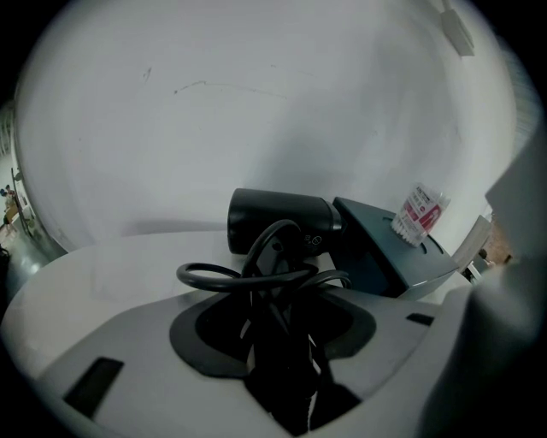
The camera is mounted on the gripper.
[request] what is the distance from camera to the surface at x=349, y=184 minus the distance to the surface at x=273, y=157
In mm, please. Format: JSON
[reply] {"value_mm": 23}
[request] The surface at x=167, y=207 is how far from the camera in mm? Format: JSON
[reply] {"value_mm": 171}
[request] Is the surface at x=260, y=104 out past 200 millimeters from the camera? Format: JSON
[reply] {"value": false}
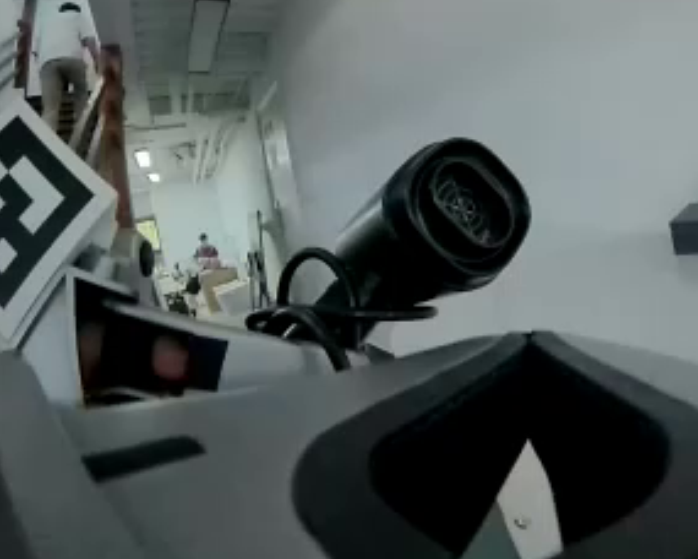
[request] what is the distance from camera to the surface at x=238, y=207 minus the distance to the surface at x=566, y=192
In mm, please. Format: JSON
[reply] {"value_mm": 3627}
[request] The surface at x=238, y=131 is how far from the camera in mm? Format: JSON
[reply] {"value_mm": 3607}
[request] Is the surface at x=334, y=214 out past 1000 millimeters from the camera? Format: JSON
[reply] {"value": true}
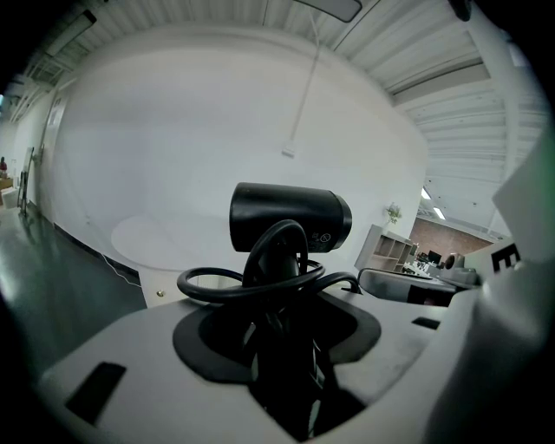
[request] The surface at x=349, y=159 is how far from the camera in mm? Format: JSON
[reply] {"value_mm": 891}
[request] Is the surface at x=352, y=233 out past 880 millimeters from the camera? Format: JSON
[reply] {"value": true}
